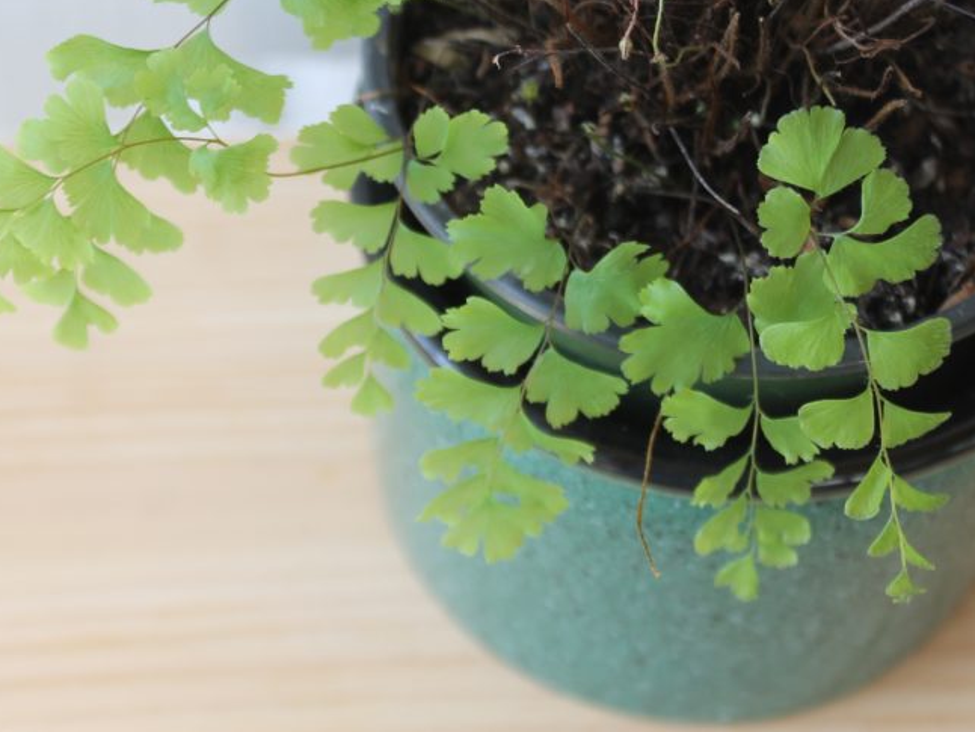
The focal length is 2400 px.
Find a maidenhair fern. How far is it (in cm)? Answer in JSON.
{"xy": [667, 332], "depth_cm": 38.4}
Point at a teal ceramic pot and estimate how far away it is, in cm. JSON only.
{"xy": [684, 610], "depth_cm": 46.6}
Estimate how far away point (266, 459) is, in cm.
57.7
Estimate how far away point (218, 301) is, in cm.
60.6
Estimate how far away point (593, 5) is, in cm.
41.2
